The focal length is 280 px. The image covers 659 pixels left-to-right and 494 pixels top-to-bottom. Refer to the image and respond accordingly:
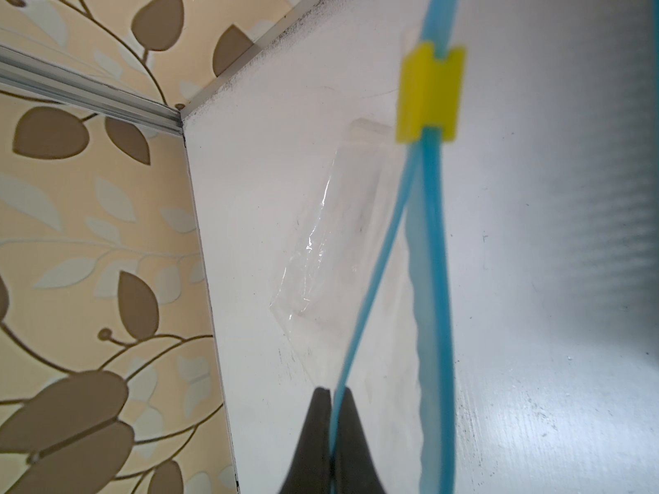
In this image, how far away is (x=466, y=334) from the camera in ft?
0.88

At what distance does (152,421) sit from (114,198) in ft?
1.09

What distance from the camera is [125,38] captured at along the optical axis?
15.62 inches

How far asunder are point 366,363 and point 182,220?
414 millimetres

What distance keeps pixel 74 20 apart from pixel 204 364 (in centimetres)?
51.5

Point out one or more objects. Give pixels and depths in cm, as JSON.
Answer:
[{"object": "zipper", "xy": [431, 278], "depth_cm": 28.4}]

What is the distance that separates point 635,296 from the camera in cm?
20.4

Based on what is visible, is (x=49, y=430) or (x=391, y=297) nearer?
(x=391, y=297)

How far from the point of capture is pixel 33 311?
0.34 meters

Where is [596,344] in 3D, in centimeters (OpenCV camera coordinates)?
(21.3, 7.3, 21.8)

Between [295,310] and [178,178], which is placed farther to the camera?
[178,178]

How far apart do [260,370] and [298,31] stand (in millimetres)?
461

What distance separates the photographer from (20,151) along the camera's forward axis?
0.36 metres

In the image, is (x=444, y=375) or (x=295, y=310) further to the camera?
(x=295, y=310)

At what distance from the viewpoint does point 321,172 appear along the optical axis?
354mm

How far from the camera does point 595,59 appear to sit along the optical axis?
0.690 ft

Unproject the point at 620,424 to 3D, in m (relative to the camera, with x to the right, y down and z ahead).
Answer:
(0.227, 0.129, 0.212)

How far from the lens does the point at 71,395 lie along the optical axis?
0.36 metres
